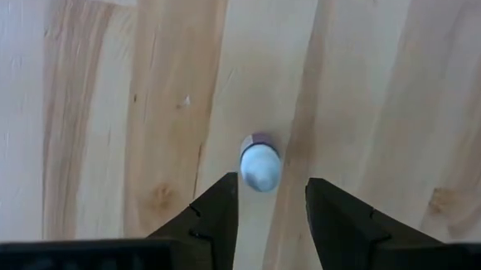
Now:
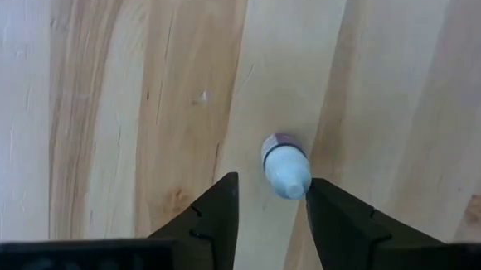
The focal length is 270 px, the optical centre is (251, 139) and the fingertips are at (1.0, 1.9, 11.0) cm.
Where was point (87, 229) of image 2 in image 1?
[79, 227]
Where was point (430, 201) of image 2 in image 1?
[397, 194]
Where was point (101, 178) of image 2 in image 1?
[92, 178]
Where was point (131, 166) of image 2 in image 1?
[120, 166]
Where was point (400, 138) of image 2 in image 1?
[367, 136]
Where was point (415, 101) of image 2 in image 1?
[381, 102]
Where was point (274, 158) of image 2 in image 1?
[249, 155]
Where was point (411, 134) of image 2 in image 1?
[377, 132]
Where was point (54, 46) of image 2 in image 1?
[47, 55]
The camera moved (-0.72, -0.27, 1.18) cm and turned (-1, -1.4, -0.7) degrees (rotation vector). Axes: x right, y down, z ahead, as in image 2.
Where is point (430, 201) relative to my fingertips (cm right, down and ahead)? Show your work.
Match in image 1: (397, 194)
Lens distortion: small
Without the rotation = (397, 194) rotated by (1, 1.4, 0.7) degrees = (404, 192)
Shift in x = 404 − 430 = -26 px
Pixels from centre = 404 − 251 = 153 px
Depth = (focal length × move right − pixels from centre × move ahead) ÷ shift = (270 × (-0.72) − 153 × 1.18) ÷ (-26) = (-194.4 − 180.54) ÷ (-26) = -374.94 ÷ (-26) = 14.4 cm
Right of the camera ≈ 9.7 cm
Down from the camera ≈ 3.4 cm
Offset = (right, down, depth) − fingertips = (9.7, 3.4, 14.4) − (1.0, 1.9, 11.0) = (8.7, 1.5, 3.4) cm
Between the fingers? no
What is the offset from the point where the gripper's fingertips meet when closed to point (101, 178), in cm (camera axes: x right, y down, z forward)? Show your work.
Match in image 1: (92, 178)
Lens distortion: small
Without the rotation = (92, 178) rotated by (1, 1.4, 0.7) degrees = (101, 171)
Shift in y = 171 − 178 = -7 px, too small to triangulate
Depth by eye ≈ 13.8 cm
Right of the camera = (x − centre x) × depth ÷ focal length = (101 − 251) × 13.8 ÷ 270 = -7.7 cm
Down from the camera = (y − centre y) × depth ÷ focal length = (178 − 139) × 13.8 ÷ 270 = 2.0 cm
Offset = (right, down, depth) − fingertips = (-7.7, 2.0, 13.8) − (1.0, 1.9, 11.0) = (-8.7, 0.1, 2.8) cm
Between the fingers? no
